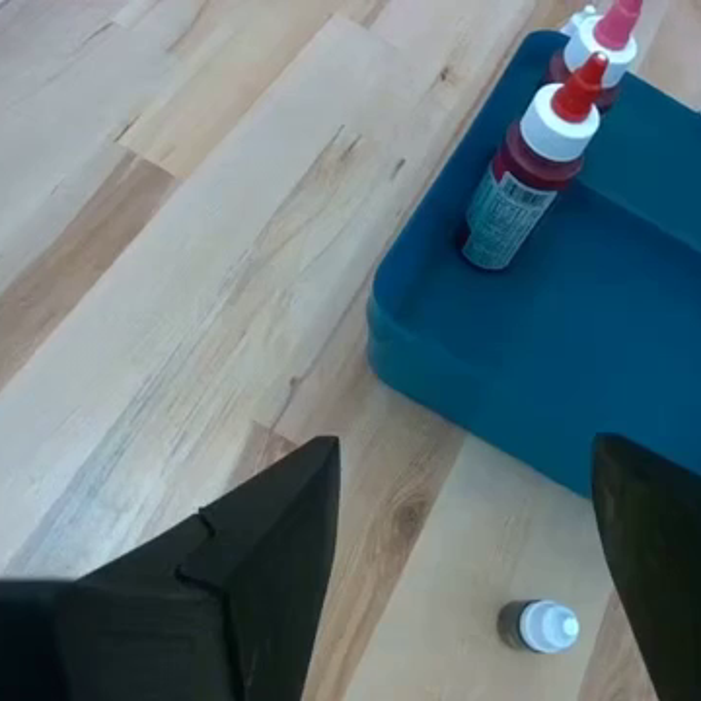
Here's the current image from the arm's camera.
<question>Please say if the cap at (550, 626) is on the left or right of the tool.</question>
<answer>From what I can see, right.</answer>
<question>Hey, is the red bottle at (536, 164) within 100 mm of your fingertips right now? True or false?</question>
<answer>False</answer>
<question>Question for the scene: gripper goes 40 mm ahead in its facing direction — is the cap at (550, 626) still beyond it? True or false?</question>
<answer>True</answer>
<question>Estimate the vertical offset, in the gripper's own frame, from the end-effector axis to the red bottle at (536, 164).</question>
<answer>Move 42 mm up.</answer>
